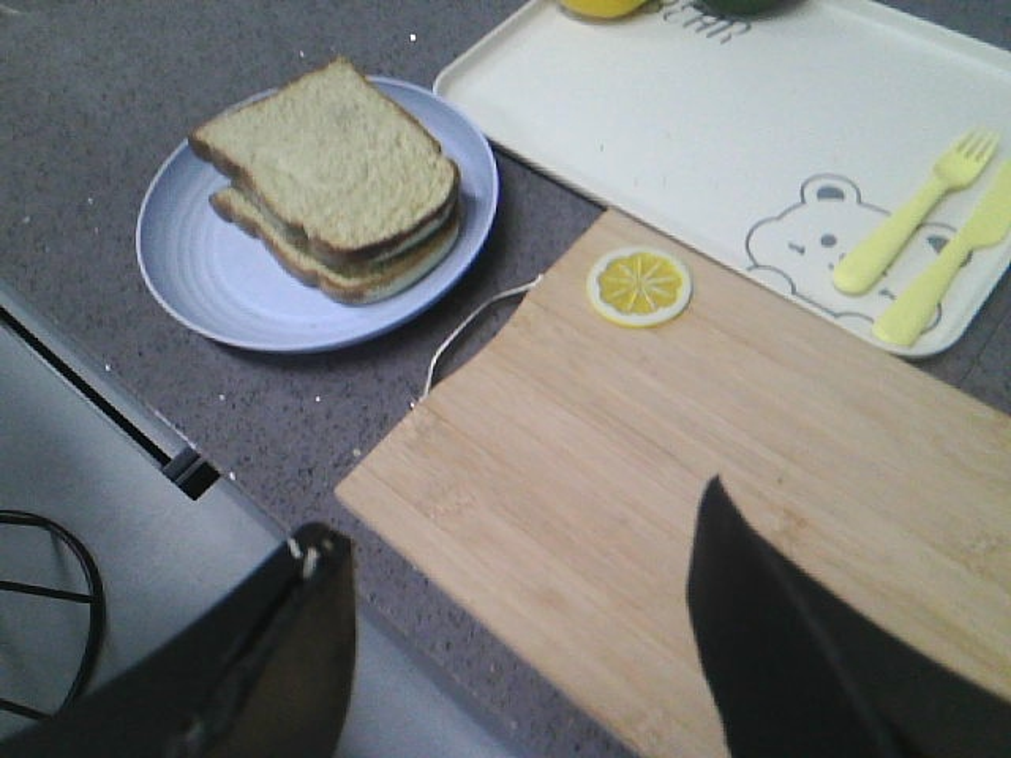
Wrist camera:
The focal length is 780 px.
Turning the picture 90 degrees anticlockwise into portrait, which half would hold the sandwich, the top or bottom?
bottom
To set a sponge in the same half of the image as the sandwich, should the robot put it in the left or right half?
left
